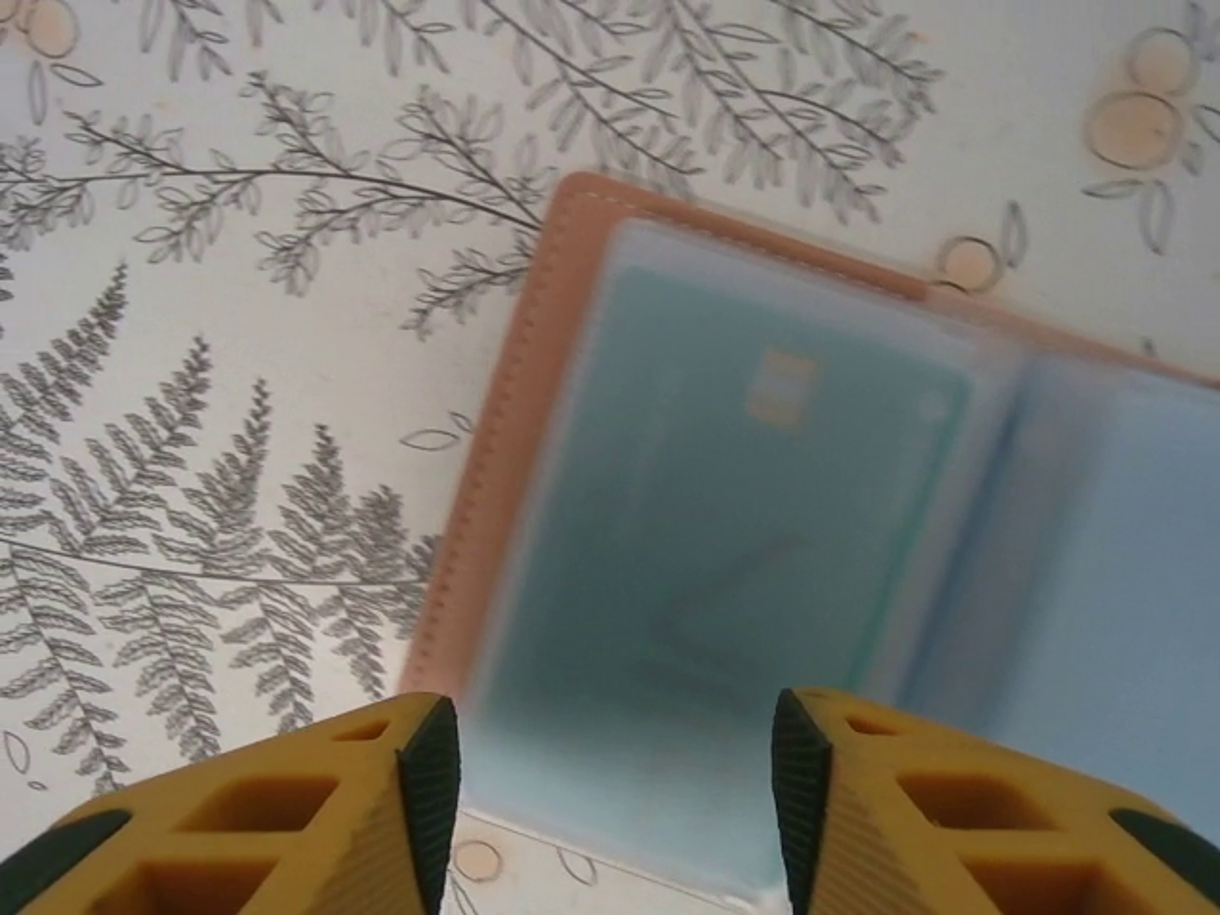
Would you mind estimating how wide the teal credit card is? -> 5.9 centimetres.
Guess the length of the teal credit card. -> 9.9 centimetres.
